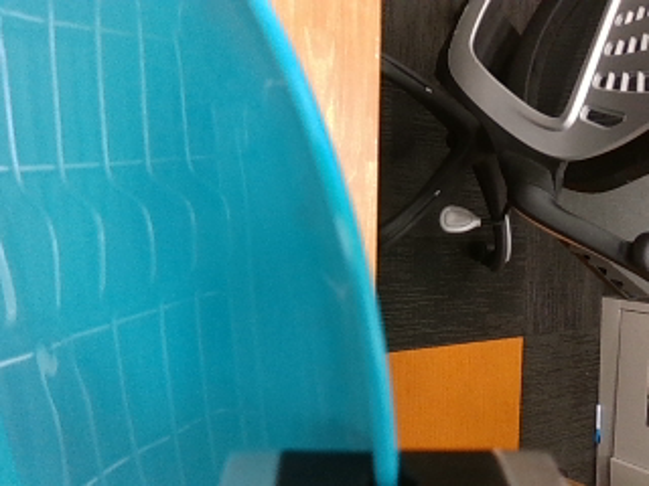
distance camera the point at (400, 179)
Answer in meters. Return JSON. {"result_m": 1.35}
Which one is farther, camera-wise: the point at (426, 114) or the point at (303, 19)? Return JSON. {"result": "point at (426, 114)"}
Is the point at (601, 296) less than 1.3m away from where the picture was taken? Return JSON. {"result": false}
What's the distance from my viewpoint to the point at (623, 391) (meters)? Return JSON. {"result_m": 1.77}
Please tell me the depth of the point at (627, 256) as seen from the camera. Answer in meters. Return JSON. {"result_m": 0.83}
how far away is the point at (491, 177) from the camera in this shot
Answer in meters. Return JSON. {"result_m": 1.30}
